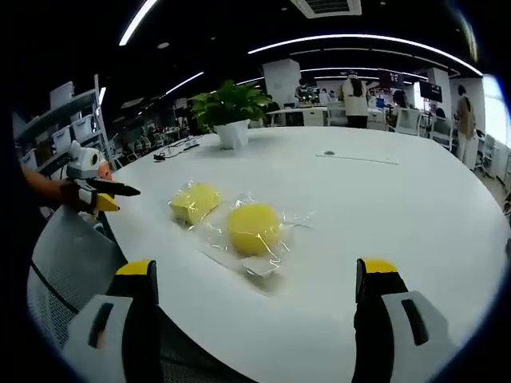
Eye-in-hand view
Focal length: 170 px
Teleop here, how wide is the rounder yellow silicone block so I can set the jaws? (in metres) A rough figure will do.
The width of the rounder yellow silicone block is 0.07 meters.
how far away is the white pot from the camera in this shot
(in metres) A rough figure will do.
From the lens, the white pot is about 0.75 meters away.
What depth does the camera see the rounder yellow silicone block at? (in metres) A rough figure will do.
The camera is separated from the rounder yellow silicone block by 0.23 meters.
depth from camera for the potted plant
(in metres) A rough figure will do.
Seen from the camera, the potted plant lies at a depth of 0.69 meters.
